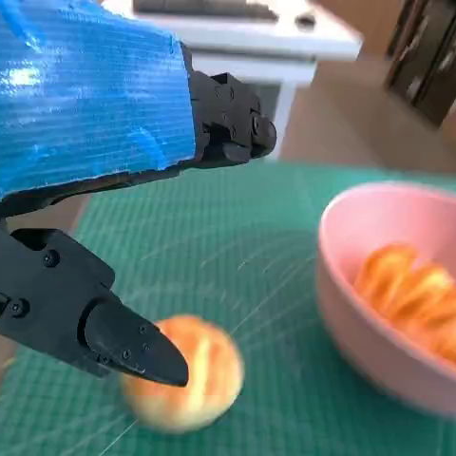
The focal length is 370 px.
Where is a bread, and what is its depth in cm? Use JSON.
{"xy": [171, 408], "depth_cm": 21.7}
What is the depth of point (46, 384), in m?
0.26
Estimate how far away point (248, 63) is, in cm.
96.6
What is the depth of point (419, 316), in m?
0.27
